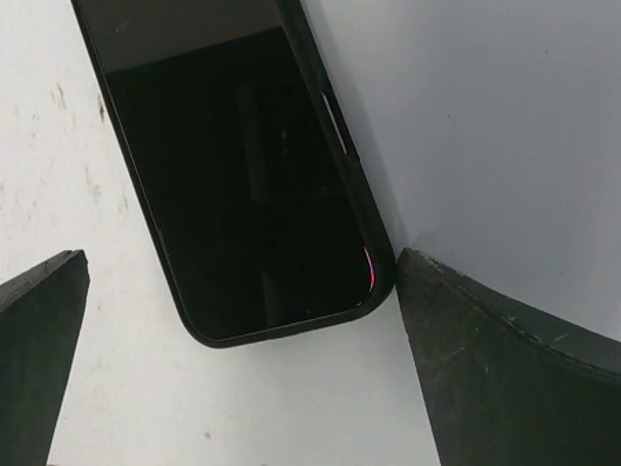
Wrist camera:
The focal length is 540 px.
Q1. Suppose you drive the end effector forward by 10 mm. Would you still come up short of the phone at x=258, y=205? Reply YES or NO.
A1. YES.

